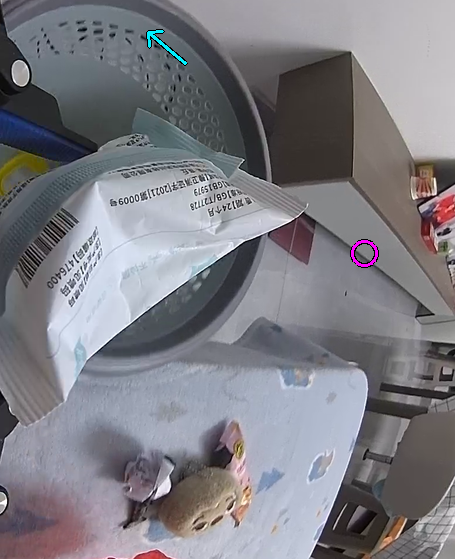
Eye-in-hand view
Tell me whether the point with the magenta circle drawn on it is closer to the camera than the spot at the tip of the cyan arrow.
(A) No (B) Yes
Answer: (A) No
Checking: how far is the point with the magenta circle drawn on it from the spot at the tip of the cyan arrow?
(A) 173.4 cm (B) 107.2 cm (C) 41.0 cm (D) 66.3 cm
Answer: (B) 107.2 cm
